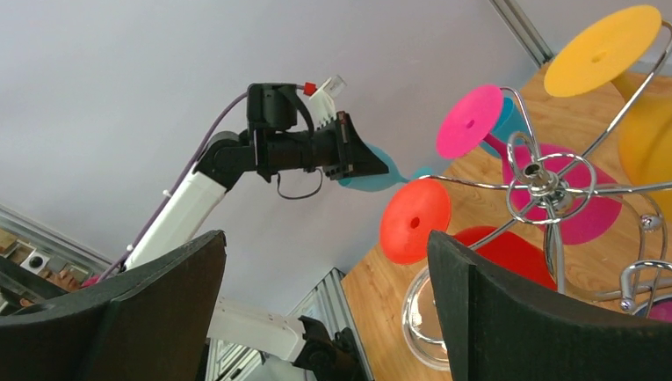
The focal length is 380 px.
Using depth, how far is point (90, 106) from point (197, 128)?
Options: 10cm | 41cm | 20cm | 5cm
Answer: 20cm
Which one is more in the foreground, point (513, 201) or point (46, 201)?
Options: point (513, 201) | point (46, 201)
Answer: point (513, 201)
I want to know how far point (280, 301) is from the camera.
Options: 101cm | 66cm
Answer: 101cm
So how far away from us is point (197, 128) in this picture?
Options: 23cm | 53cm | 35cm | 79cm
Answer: 79cm
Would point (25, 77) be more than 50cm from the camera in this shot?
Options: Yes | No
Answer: Yes
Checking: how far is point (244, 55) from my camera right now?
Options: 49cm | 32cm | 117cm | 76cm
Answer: 76cm
